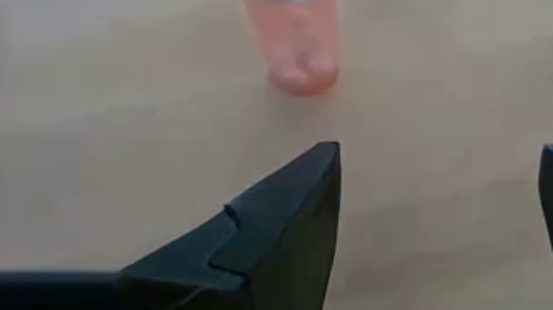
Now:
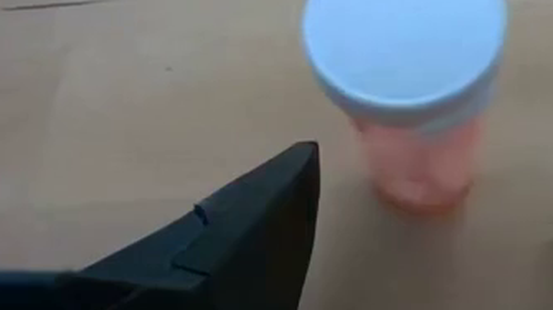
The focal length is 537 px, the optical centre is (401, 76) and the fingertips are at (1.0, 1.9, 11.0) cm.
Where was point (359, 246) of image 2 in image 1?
[265, 119]
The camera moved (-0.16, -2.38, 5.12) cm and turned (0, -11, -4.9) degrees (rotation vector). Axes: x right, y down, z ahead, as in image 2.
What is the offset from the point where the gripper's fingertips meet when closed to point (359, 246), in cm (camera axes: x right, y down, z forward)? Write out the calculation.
In image 1: (265, 119)
Lens distortion: small
With the camera's turn undone = (265, 119) rotated by (0, 11, 4.9) degrees = (368, 111)
Shift in y = 111 − 246 = -135 px
Pixels from centre = 111 − 76 = 35 px
Depth = (focal length × move down − pixels from centre × move ahead) ÷ shift = (537 × (-2.38) − 35 × 5.12) ÷ (-135) = (-1278.06 − 179.2) ÷ (-135) = -1457.26 ÷ (-135) = 10.8 cm
Right of the camera = (x − centre x) × depth ÷ focal length = (359 − 401) × 10.8 ÷ 537 = -0.8 cm
Down from the camera = (y − centre y) × depth ÷ focal length = (246 − 76) × 10.8 ÷ 537 = 3.4 cm
Offset = (right, down, depth) − fingertips = (-0.8, 3.4, 10.8) − (1.0, 1.9, 11.0) = (-1.8, 1.5, -0.2) cm
Between the fingers? maybe
